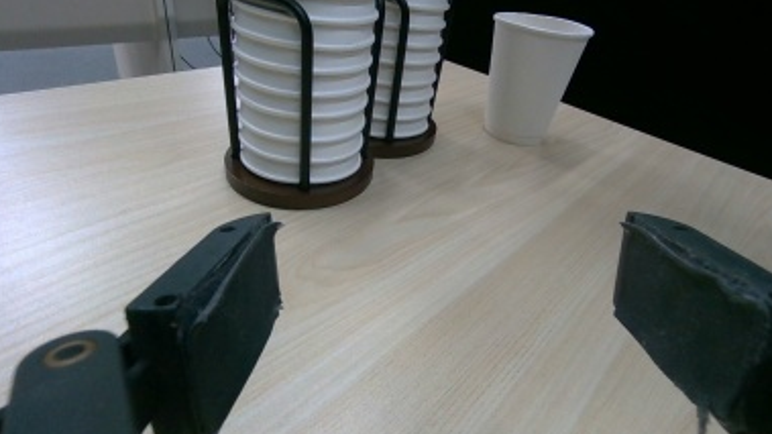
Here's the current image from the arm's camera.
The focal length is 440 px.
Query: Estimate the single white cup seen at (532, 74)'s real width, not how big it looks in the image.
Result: About 7.1 cm.
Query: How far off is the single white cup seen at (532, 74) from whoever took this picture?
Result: About 38.5 cm.
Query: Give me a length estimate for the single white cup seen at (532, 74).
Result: Around 12.1 cm long.
